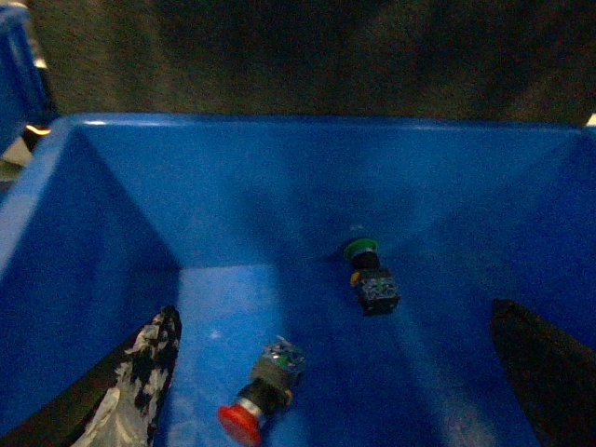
Looking at the green button @ <371, 277> and the spot at pixel <539, 381>, what sits nearer the lens is the spot at pixel <539, 381>.
For the red button @ <252, 402> versus the spot at pixel <485, 41>, closer to the camera is the red button @ <252, 402>.
The real-world distance between the spot at pixel <485, 41> and the red button @ <252, 402> is approximately 33 cm.
The spot at pixel <321, 358> has a depth from the camera of 33 cm.
Along the camera's viewing axis, the spot at pixel <362, 65> is 30 cm out.
